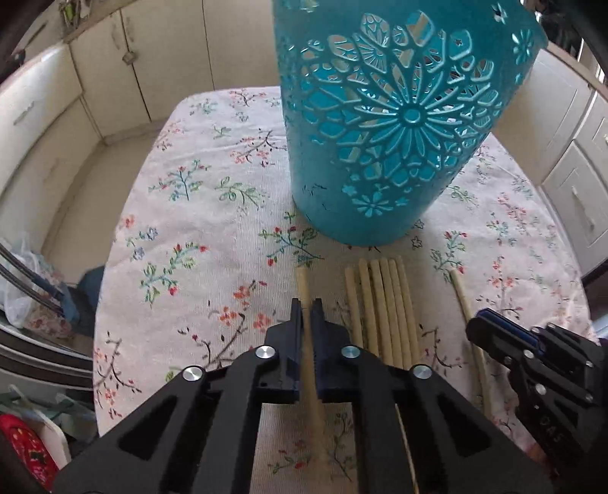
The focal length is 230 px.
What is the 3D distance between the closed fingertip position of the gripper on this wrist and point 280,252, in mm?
38

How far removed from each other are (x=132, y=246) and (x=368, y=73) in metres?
0.18

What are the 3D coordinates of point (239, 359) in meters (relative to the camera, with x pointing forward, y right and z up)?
(0.074, -0.022, -0.040)

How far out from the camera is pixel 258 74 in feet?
2.56

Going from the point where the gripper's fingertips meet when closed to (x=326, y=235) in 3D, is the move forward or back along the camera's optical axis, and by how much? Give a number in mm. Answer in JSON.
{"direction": "forward", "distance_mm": 23}

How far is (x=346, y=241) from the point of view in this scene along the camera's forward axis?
0.15m

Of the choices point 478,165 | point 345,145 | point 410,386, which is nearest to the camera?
point 410,386

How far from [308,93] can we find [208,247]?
111mm

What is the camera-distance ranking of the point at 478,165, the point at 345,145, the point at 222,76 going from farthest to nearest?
the point at 222,76
the point at 478,165
the point at 345,145

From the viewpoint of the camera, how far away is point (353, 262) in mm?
147

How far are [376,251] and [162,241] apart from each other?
14.9 cm

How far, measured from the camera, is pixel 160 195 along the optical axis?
0.16 metres

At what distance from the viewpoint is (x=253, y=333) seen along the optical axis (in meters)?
0.12

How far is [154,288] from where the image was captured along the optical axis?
0.419 feet

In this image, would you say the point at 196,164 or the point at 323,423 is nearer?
the point at 323,423

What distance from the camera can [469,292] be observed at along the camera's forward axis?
5.40 inches

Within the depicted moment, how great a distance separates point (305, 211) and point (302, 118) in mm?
70

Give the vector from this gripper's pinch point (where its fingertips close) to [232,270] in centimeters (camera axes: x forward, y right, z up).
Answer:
(0.8, -4.3, 2.1)

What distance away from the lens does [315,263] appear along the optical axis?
0.14 m

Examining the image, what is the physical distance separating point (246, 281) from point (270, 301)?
0.02m

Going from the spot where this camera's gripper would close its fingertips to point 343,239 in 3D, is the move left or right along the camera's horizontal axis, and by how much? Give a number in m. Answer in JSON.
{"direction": "right", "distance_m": 0.027}

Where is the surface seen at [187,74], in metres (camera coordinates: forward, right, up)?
(0.711, -0.496, 0.746)

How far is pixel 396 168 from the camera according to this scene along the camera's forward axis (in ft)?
0.29

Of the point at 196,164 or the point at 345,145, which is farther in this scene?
the point at 196,164

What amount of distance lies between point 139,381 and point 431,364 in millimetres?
176

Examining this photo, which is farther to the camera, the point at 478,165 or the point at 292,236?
the point at 478,165

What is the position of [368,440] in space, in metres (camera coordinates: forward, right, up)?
(0.041, 0.016, -0.047)
